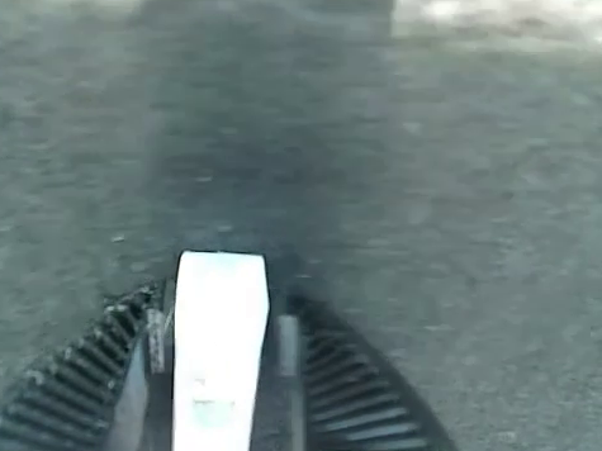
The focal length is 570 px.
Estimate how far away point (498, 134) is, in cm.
9.7
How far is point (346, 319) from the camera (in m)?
0.123
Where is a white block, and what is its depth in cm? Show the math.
Location: (213, 380)
Opposite edges: (173, 369), (258, 373)
Size in pixels = √((258 - 173)² + (373 - 369)²) = 85 px
Physical size ≈ 1.7 cm
Distance from the camera = focal length × physical size / size in pixels = 570 × 1.7 / 85 = 11.4 cm
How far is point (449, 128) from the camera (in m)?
0.097
